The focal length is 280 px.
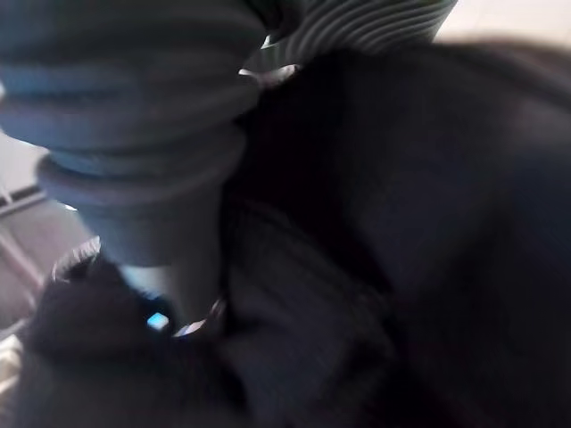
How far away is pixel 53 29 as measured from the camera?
82mm

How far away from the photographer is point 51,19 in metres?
0.080

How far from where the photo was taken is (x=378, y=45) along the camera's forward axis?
17.2 cm

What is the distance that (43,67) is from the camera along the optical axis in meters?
0.088

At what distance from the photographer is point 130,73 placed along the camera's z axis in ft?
0.294

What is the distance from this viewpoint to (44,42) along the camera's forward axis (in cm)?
8.4

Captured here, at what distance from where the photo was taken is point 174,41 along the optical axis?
91mm

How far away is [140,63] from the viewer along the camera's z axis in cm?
9.0
